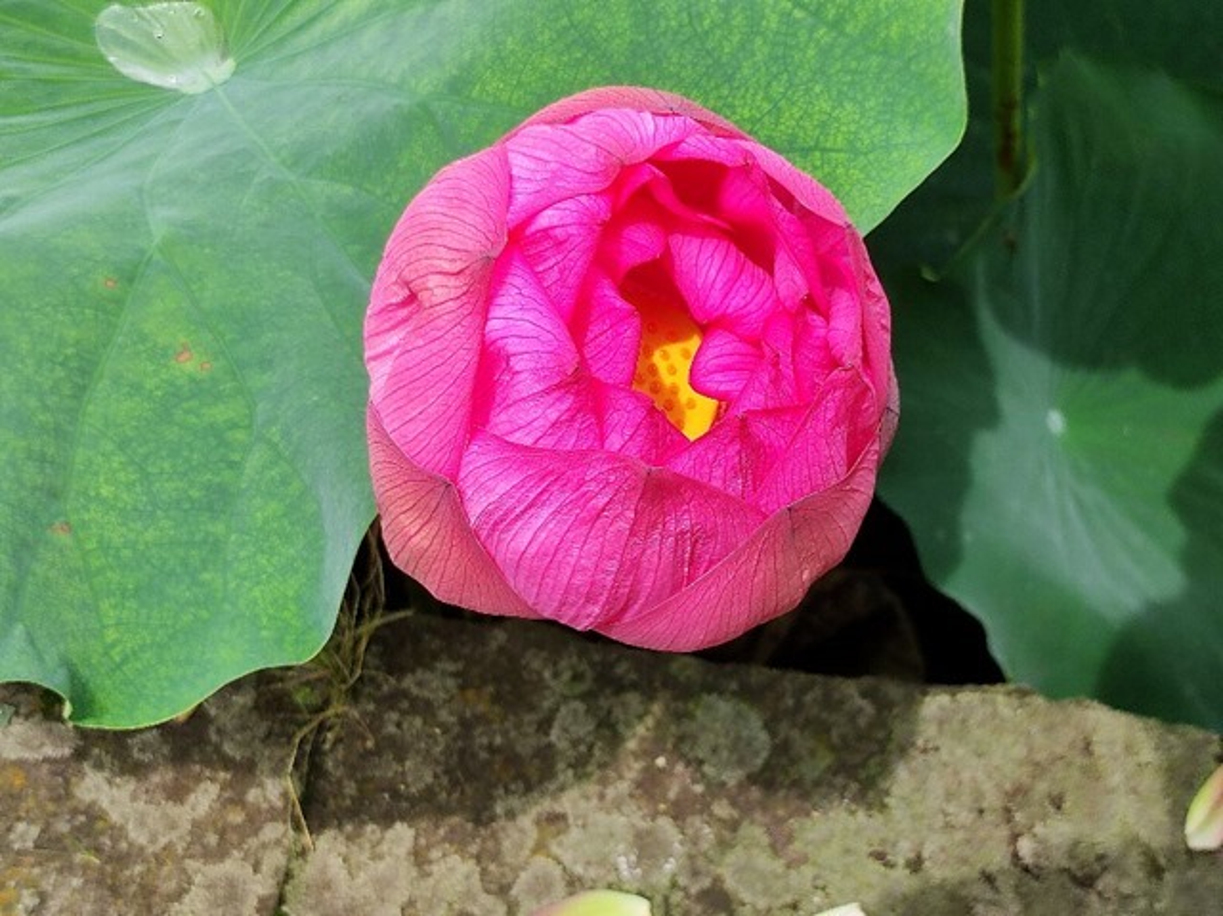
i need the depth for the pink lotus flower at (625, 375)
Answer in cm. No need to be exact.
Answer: Depth: 43 cm.
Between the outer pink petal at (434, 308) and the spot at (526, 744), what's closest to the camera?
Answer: The closer one is the outer pink petal at (434, 308).
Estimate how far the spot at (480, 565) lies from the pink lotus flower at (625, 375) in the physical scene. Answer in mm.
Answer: It's about 51 mm.
